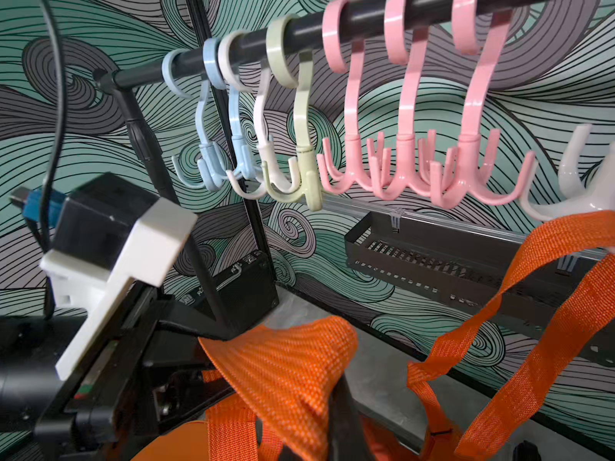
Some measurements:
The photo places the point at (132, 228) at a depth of 0.12 m.
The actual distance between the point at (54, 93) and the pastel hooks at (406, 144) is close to 0.72 m.
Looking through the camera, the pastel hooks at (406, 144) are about 0.17 m away.
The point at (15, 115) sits 0.51 m from the camera.
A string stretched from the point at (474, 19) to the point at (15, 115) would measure 0.75 m.
